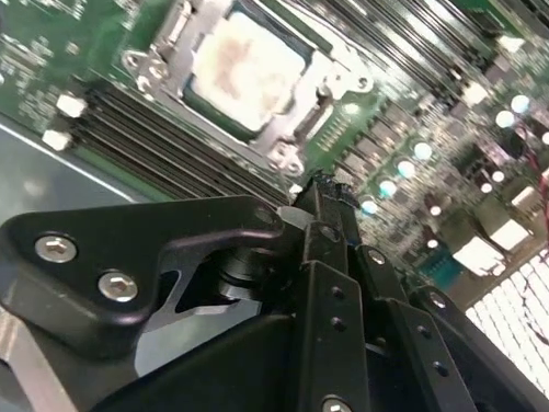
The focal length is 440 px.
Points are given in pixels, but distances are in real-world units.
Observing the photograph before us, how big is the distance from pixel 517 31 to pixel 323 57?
0.079 meters

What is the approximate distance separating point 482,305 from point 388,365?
163mm

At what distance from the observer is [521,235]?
21.4cm

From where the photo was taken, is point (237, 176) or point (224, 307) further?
point (237, 176)

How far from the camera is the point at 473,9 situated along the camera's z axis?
18.7 centimetres

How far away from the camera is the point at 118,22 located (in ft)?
0.662

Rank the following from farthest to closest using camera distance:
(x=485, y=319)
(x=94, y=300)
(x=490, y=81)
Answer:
(x=485, y=319) → (x=490, y=81) → (x=94, y=300)

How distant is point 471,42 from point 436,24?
1.8 centimetres

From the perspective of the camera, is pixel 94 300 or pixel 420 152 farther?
pixel 420 152

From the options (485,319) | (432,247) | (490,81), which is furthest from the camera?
(432,247)

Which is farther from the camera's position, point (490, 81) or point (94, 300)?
point (490, 81)

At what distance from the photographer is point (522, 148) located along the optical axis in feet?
0.667

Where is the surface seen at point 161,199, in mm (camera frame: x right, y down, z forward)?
(-63, -3, 247)

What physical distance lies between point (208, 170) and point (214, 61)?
58 mm

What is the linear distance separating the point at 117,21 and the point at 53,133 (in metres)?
0.061

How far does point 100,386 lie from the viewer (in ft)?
0.214

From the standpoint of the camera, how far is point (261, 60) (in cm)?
19.9

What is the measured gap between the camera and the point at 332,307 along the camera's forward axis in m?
0.085

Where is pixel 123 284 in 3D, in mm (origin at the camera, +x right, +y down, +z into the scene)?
(-25, 13, 71)

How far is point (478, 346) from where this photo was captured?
9.9cm

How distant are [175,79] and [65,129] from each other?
0.059 metres

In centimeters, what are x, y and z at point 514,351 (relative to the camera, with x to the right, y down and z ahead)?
(11.1, 6.7, 19.2)

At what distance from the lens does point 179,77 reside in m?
0.206
